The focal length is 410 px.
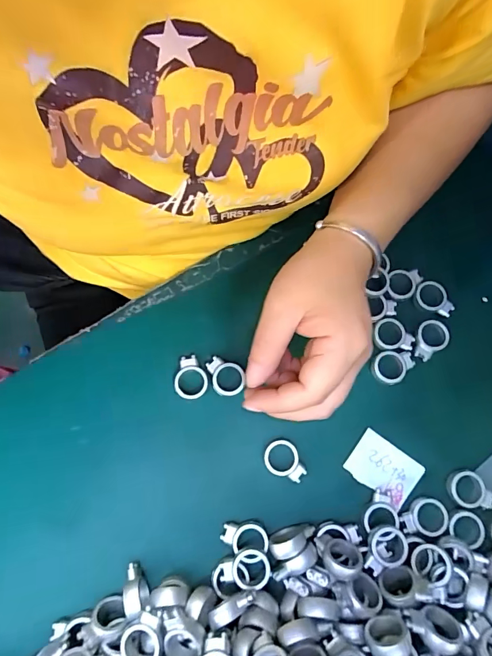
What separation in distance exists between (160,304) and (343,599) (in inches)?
9.81

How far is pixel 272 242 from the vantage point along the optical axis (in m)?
0.36

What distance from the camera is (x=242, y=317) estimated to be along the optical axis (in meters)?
0.34

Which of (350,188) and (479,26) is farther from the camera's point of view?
(350,188)

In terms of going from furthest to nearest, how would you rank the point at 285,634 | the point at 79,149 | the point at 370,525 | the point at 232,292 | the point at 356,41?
the point at 232,292
the point at 370,525
the point at 285,634
the point at 79,149
the point at 356,41

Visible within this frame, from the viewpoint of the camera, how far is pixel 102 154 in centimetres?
21.5

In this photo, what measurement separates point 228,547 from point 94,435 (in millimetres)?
132

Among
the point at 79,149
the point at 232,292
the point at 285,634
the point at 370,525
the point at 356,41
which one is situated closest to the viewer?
the point at 356,41

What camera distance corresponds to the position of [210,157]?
0.720 feet

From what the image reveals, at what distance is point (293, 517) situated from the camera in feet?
0.98

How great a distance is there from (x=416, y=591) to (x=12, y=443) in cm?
30.8

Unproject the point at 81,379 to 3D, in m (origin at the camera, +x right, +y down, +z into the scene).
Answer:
(-0.132, 0.042, 0.325)

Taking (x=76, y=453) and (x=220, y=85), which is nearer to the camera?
(x=220, y=85)

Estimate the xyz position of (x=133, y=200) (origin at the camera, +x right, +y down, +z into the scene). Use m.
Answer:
(-0.067, -0.076, 0.240)

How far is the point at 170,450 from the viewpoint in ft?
1.04

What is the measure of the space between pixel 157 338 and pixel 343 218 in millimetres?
174

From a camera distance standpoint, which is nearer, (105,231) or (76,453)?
(105,231)

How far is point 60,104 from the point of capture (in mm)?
175

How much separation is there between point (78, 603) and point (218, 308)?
9.23 inches

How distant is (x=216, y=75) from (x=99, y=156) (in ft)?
0.24

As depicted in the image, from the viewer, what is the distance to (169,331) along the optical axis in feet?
1.11

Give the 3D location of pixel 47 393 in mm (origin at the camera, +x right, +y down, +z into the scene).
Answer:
(-158, 52, 323)

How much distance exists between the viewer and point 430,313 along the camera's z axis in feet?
1.12
